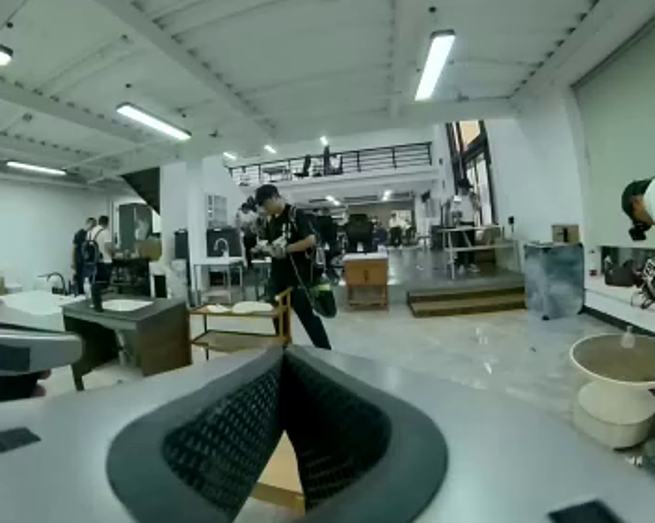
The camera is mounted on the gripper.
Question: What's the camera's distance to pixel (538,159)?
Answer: 3.10 meters.

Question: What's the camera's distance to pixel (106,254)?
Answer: 3.83 meters.

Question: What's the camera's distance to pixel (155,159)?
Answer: 3.96 meters.

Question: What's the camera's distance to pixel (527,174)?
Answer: 3.42 meters.

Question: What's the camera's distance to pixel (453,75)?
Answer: 2.67 meters.

